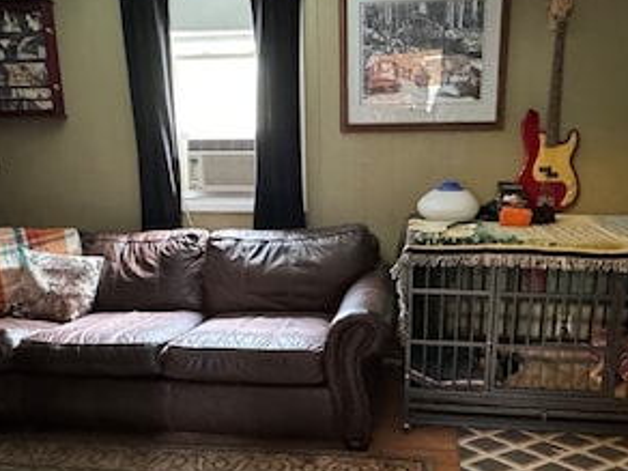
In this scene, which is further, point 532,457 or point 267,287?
point 267,287

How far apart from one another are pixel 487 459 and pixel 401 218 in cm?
139

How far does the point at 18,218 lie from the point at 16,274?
68 centimetres

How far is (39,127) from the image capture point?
135 inches

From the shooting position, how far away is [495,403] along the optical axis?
2.45m

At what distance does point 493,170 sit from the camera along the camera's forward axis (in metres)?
3.02

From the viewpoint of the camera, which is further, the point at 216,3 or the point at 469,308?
the point at 216,3

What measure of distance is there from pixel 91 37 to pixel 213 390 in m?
2.14

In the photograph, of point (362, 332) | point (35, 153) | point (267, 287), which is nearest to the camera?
point (362, 332)

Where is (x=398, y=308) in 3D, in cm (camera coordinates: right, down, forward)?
(41, 36, 263)

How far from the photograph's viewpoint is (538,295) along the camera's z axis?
234cm

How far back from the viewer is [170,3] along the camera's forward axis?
325 cm

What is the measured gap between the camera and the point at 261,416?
2359 millimetres

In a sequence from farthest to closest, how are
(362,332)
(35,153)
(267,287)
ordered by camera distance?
(35,153), (267,287), (362,332)

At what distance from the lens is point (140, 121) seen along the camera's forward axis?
10.6 feet

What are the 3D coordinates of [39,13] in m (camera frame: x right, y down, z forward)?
(-1.48, -1.19, 3.27)

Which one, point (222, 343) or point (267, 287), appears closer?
point (222, 343)

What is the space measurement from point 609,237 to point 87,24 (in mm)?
2923

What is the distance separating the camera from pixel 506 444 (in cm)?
234

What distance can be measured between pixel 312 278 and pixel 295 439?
804 mm

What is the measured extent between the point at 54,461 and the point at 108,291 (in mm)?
937

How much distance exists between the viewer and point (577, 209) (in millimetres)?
2956

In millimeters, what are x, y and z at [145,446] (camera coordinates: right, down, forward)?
(-724, 925, 2421)
